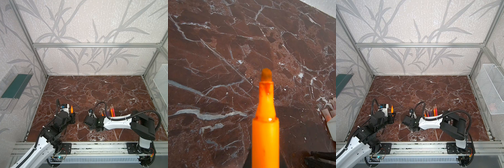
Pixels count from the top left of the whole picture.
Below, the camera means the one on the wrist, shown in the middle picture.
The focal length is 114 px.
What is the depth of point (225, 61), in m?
0.25
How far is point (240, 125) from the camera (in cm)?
21.0
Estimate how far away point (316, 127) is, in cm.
27.9
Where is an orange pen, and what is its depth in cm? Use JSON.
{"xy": [265, 138], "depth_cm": 5.7}
